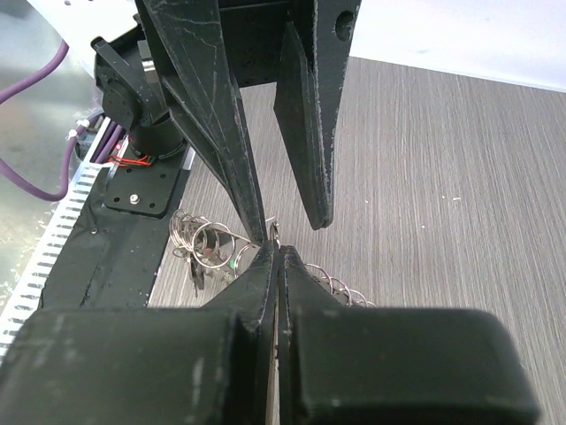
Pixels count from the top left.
- Give me the range from the camera to the spot at pixel x=1, y=273.
- 33.7 cm
- In this photo, does the spot at pixel x=15, y=340 lie less than 8 cm from the point the shot was taken from?
- yes
- How far away from the viewer does the spot at pixel x=129, y=220 sit?
- 37.6 cm
- which is deeper the spot at pixel x=314, y=289 or the spot at pixel x=532, y=34
- the spot at pixel x=532, y=34
- How far back from the lens is the spot at pixel x=420, y=176?
- 44.2 cm
- Find the distance between the spot at pixel x=370, y=88 and the camera.
- 51.2 cm
